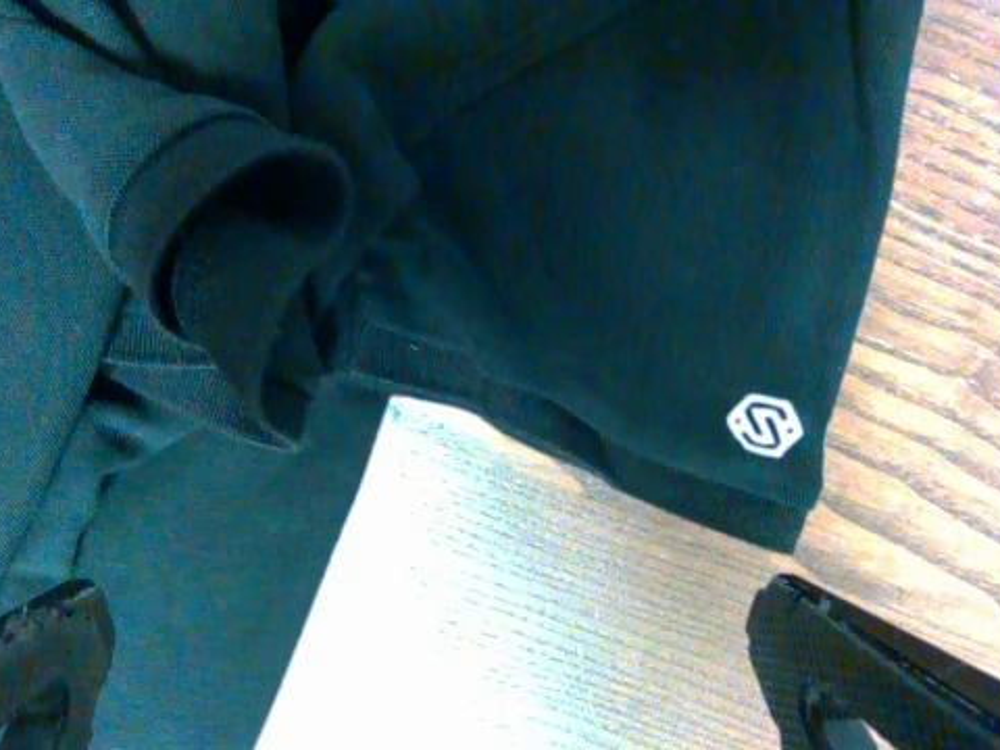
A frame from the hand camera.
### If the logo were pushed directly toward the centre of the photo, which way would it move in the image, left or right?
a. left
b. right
a

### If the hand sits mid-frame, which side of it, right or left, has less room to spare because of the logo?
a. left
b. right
b

